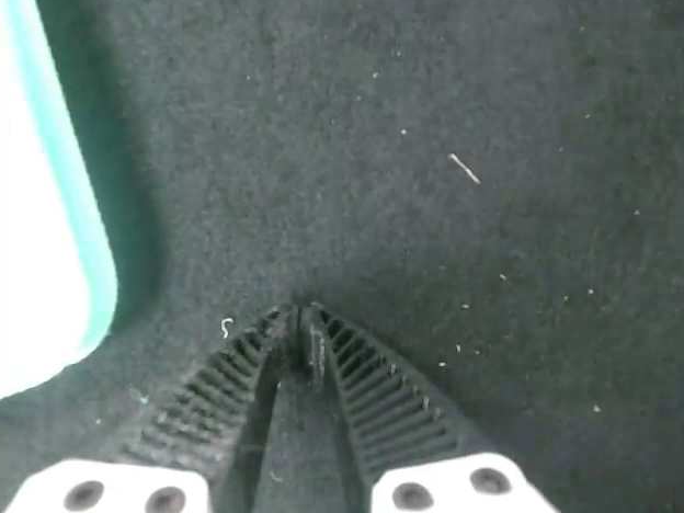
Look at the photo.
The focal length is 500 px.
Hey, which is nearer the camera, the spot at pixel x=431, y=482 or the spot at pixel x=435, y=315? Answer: spot at pixel x=431, y=482
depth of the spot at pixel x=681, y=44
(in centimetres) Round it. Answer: 11
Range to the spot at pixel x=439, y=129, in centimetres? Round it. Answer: 12
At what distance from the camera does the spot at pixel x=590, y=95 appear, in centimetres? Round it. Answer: 12
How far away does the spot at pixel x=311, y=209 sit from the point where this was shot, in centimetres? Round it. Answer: 12
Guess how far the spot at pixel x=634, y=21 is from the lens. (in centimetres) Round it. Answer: 12
